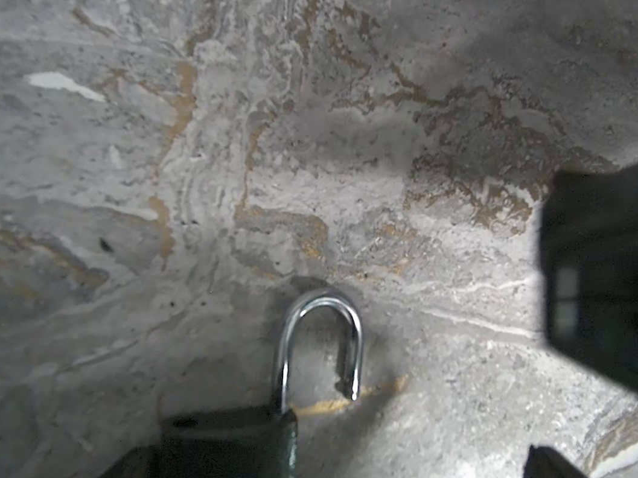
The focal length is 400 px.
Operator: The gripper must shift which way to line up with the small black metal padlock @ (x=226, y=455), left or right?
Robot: left
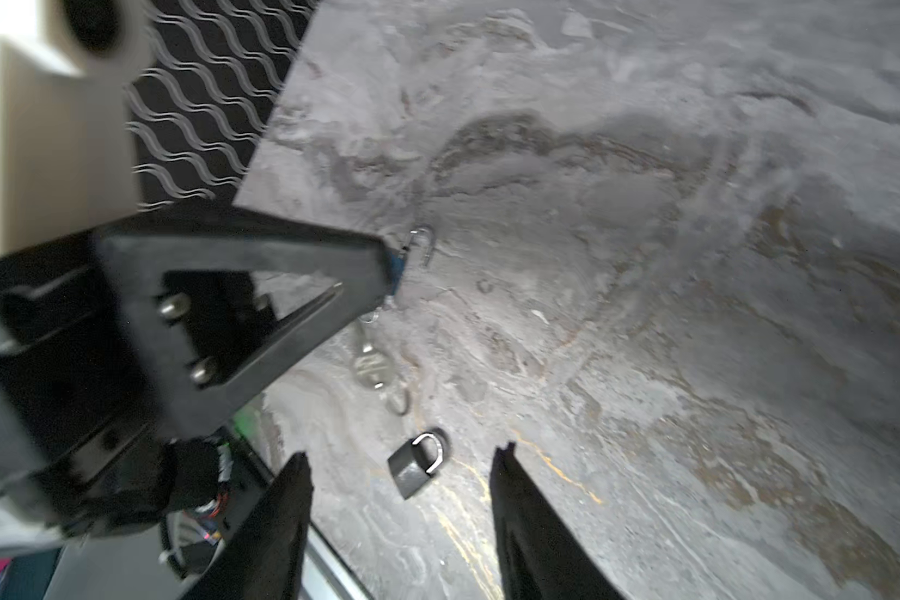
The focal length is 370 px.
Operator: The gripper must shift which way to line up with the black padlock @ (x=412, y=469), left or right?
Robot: right
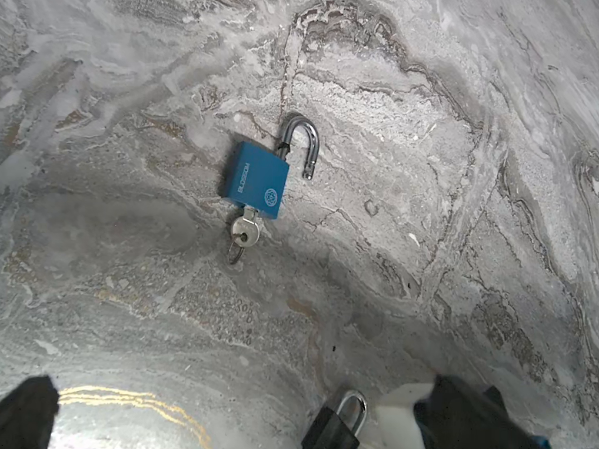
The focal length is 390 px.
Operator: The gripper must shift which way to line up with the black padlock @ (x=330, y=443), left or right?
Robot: right
